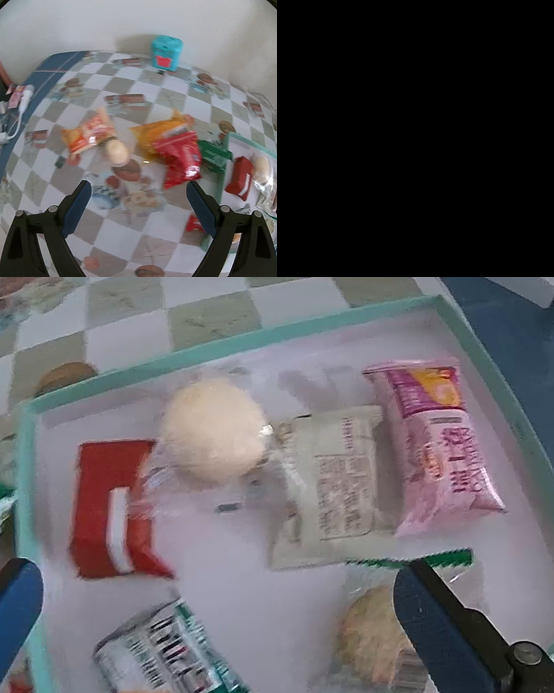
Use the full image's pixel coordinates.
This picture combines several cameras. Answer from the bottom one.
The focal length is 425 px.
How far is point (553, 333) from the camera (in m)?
0.26
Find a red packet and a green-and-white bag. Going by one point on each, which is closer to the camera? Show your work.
Red packet: at (110, 510), depth ~ 21.3 cm
Green-and-white bag: at (173, 676), depth ~ 16.9 cm
Comparison: 16.9 < 21.3
Closer to the camera: green-and-white bag
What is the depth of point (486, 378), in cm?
22.7
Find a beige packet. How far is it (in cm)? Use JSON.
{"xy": [328, 490], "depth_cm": 20.9}
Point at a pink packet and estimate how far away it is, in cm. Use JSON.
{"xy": [438, 455], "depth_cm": 19.0}
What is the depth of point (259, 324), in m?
0.30
